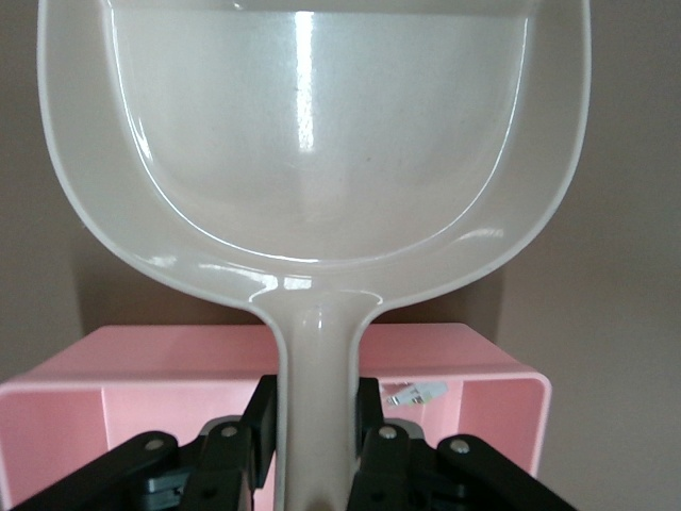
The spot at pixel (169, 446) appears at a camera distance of 4.3 inches.
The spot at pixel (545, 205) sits 6.3 inches from the camera.
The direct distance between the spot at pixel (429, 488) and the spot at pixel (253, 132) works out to 6.2 inches.
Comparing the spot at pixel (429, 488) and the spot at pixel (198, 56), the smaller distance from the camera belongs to the spot at pixel (429, 488).
